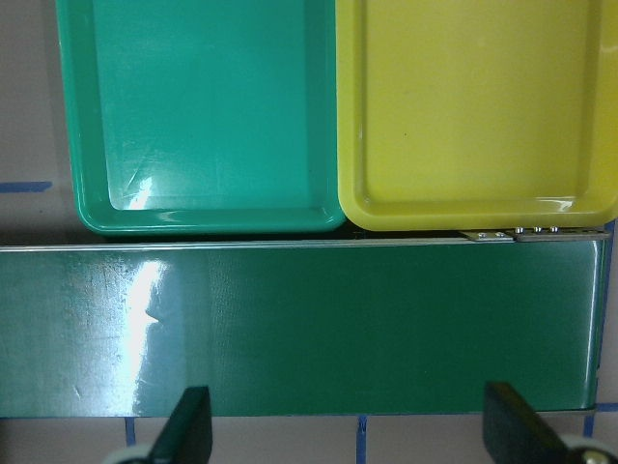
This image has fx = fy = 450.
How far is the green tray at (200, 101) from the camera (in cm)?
40.3
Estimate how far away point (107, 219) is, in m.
0.42
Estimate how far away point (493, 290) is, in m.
0.37
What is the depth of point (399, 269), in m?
0.37
